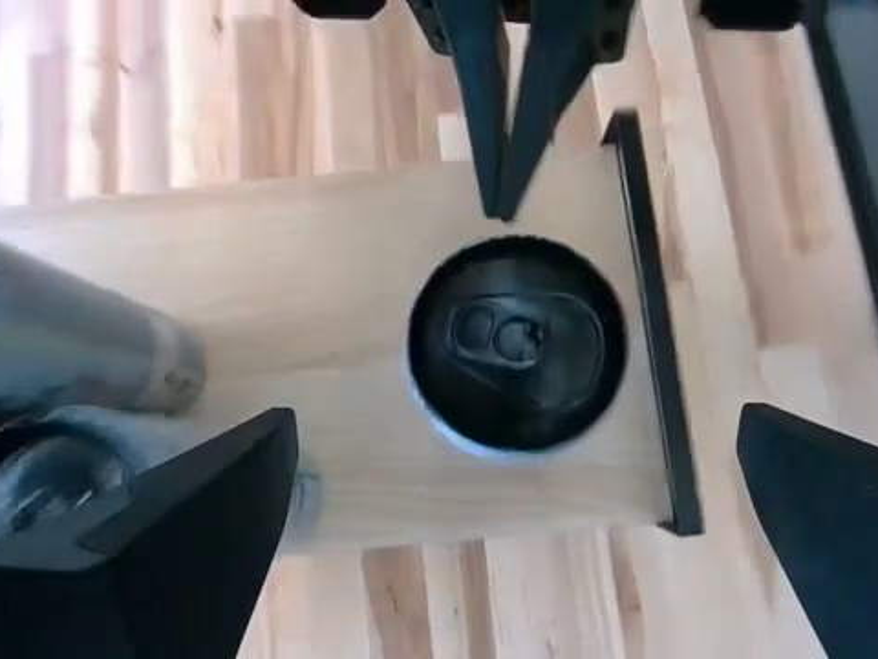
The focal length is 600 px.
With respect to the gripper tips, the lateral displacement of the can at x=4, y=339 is 0.148 m to the left.
